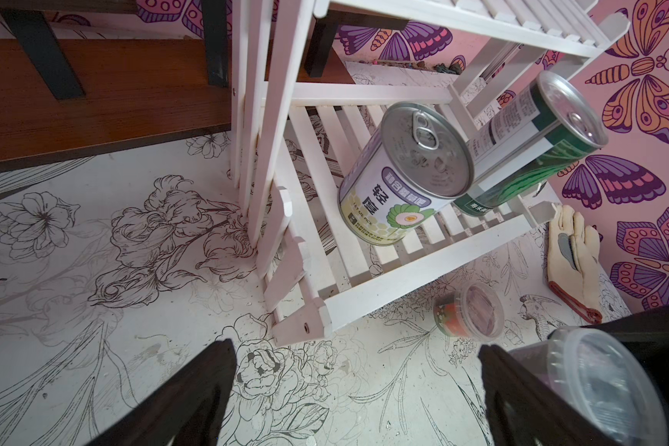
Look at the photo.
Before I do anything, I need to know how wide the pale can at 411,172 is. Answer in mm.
Around 67mm

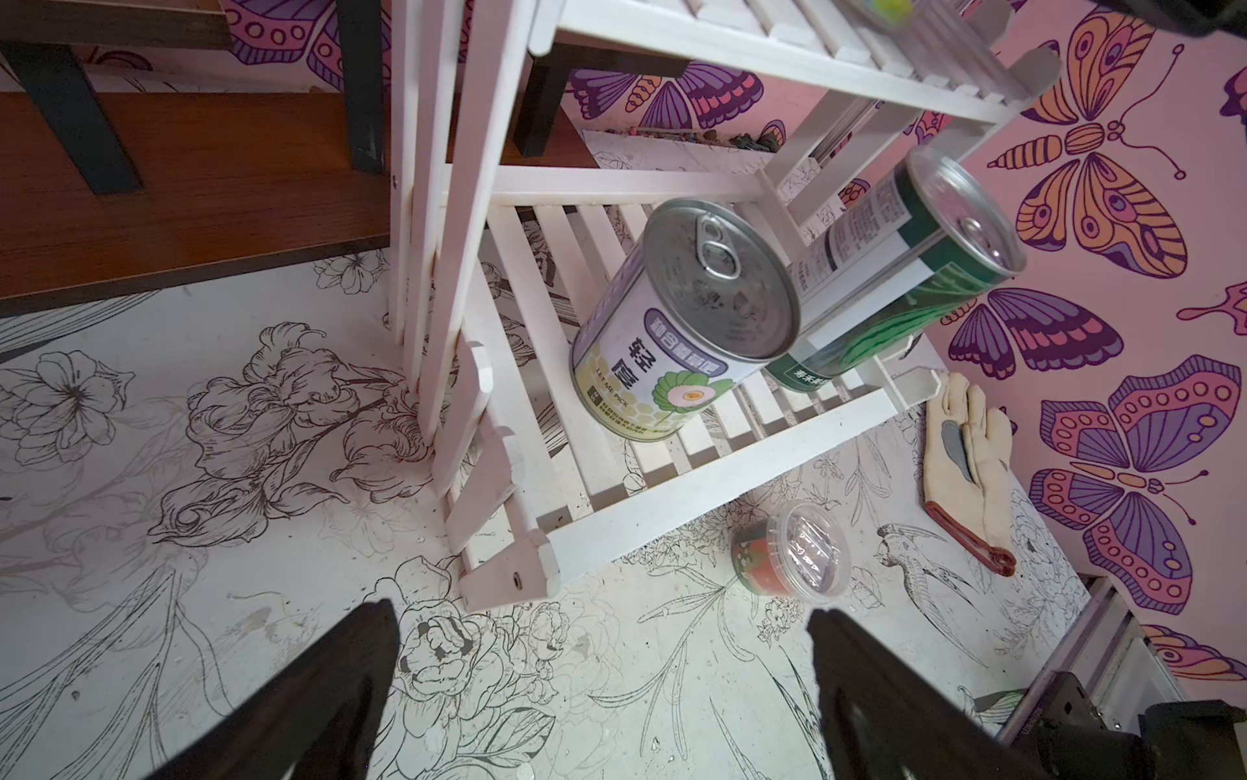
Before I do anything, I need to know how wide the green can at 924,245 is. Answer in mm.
Around 67mm

